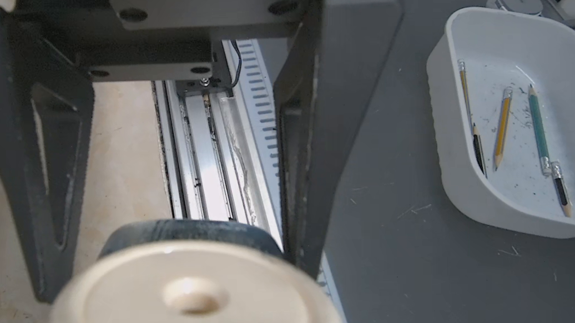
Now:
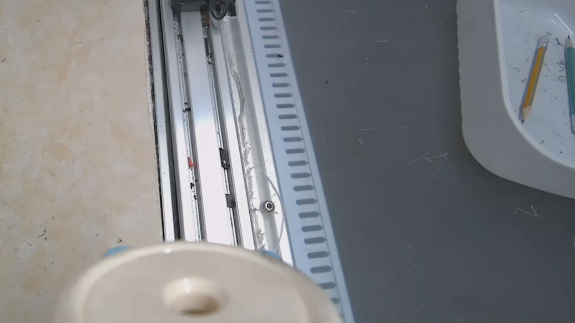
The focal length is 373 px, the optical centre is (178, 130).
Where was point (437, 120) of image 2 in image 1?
[419, 174]
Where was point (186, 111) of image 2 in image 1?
[197, 186]
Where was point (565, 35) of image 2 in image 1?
[527, 84]
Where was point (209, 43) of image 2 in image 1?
[212, 121]
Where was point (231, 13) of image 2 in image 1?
[228, 93]
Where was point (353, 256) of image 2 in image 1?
[355, 307]
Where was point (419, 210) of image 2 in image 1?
[411, 260]
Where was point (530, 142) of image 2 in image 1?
[497, 196]
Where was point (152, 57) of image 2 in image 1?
[163, 140]
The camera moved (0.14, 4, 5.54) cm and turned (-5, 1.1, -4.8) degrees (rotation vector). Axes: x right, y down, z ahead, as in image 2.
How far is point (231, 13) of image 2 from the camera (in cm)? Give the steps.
In image 1: (228, 93)
Lens distortion: small, but non-square pixels can throw off triangulation
Depth by eye ≈ 40.0 cm
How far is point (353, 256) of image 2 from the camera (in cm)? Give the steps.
In image 1: (355, 307)
Lens distortion: small, but non-square pixels can throw off triangulation
Depth by eye ≈ 31.0 cm
